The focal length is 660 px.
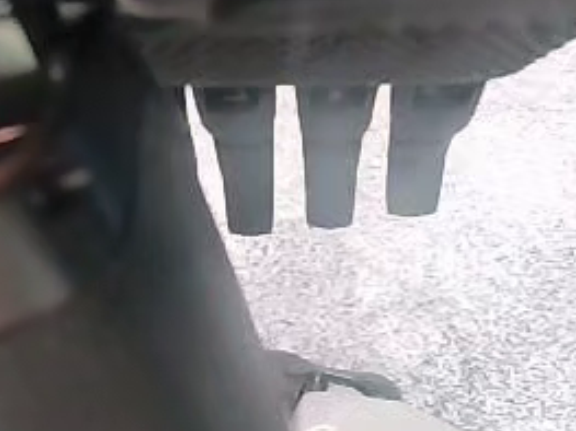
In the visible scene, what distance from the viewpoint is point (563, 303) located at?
0.585 meters

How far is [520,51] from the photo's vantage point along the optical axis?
0.072 meters

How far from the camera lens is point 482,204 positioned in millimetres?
601

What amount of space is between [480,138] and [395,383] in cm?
23.6

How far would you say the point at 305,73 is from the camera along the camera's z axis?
0.073 metres

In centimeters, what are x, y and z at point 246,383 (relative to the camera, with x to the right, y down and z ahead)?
(-0.5, 1.9, 7.0)

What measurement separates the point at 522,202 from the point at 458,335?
13.4 centimetres

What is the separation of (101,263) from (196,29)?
2.2cm

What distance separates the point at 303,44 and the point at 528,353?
57.0 cm

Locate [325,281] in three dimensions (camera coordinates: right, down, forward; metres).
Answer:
(0.032, 0.061, 0.588)

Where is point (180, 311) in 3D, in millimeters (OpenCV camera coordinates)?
(-10, 9, 60)

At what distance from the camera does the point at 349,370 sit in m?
0.574

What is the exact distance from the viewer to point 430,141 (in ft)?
0.409

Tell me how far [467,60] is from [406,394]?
0.535 meters

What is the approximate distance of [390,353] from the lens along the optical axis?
57.6 centimetres

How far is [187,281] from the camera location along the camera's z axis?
0.199 feet

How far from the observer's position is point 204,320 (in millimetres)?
63

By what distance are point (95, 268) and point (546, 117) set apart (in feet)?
2.047
